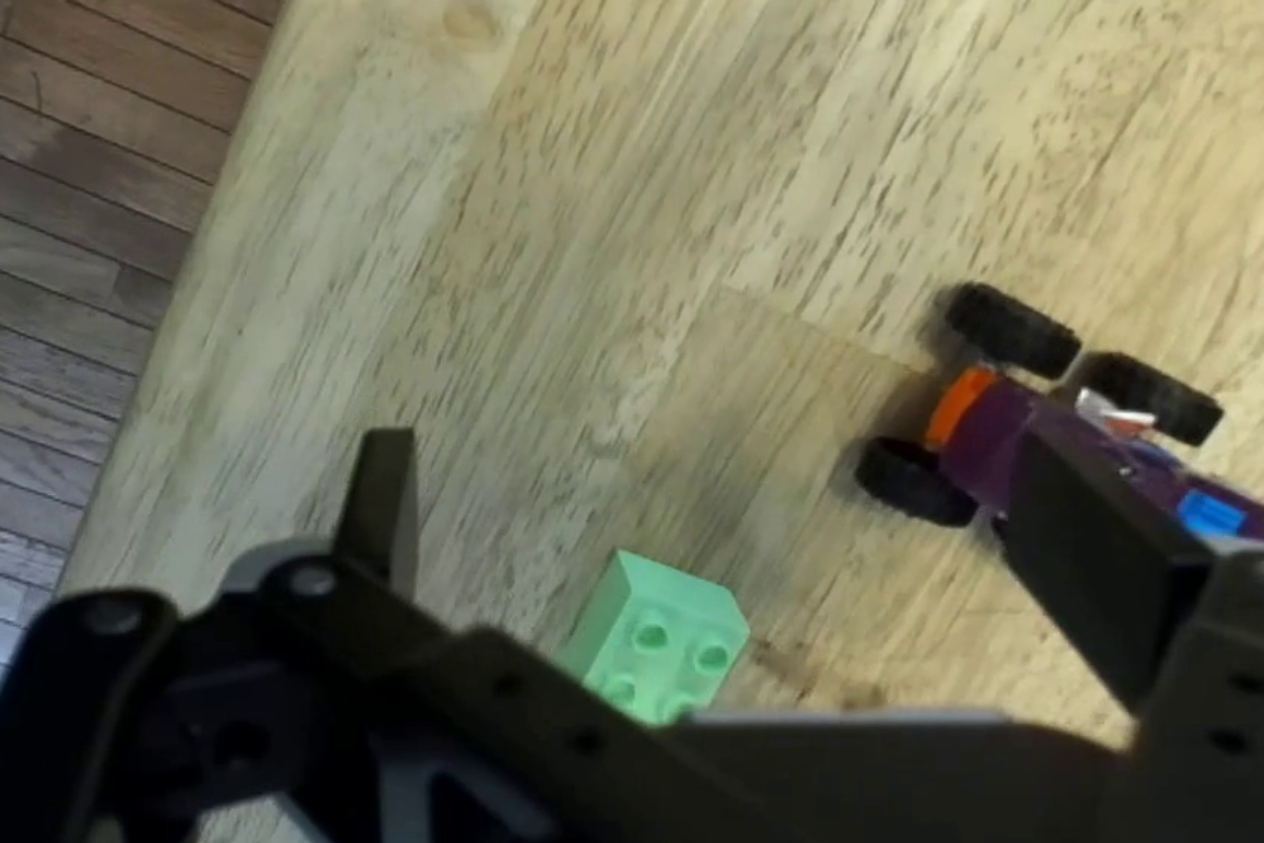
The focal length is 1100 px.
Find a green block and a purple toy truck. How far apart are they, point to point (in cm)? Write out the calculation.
Green block: at (659, 637), depth ≈ 25.4 cm
Purple toy truck: at (941, 474), depth ≈ 24.4 cm
Gap in the image plane ≈ 7.2 cm
Depth gap = 25.4 - 24.4 = 1.0 cm
Distance = sqrt(gap in the image plane^2 + depth gap^2) = sqrt(7.2^2 + 1.0^2) = 7.3 cm
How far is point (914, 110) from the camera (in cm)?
24.0
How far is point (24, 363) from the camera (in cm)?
120.1
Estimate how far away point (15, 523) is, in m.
1.269
